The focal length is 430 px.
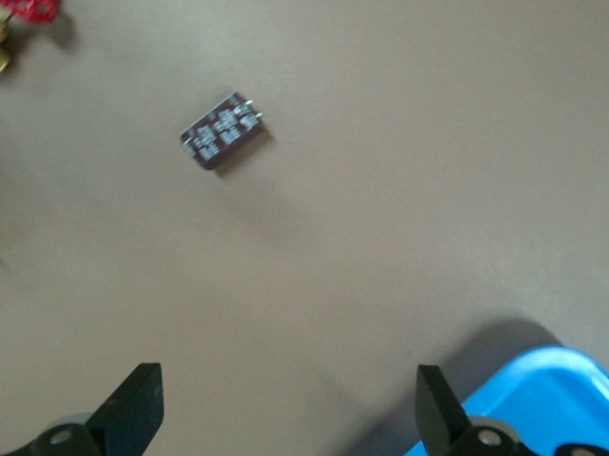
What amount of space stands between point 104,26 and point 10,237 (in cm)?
16.3

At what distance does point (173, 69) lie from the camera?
29.0cm

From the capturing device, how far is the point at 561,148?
0.270 meters

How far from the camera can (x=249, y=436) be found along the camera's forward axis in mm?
308

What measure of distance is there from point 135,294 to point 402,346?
18.9cm

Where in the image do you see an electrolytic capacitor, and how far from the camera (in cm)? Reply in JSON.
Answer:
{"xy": [223, 131], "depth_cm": 26.1}

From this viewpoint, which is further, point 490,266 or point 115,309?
point 115,309

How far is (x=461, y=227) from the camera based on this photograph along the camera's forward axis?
0.280 meters

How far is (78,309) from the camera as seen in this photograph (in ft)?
1.025

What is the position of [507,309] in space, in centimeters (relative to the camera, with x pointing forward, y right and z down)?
(28.2, 13.5, 5.4)

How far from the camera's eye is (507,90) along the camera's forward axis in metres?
0.270

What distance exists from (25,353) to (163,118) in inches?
7.88

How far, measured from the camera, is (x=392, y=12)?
10.75 inches

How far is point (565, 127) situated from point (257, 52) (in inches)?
8.04

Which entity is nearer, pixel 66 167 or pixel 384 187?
pixel 384 187

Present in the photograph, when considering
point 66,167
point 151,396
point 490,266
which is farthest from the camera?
point 66,167

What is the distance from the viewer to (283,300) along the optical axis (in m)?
0.296

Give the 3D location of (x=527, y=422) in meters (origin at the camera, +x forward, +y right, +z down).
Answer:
(0.286, 0.150, 0.131)
